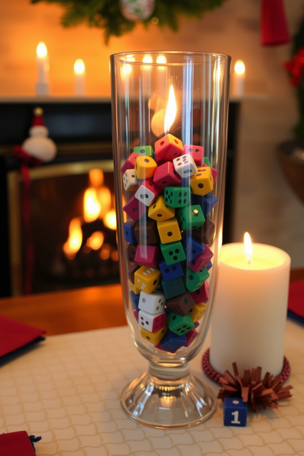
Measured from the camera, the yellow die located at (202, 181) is 48.4 cm away.
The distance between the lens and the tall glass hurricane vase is 48.7 cm.
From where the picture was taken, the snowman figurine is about 130.9 cm away.
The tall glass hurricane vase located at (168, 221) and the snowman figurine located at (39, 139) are 86.1 cm apart.
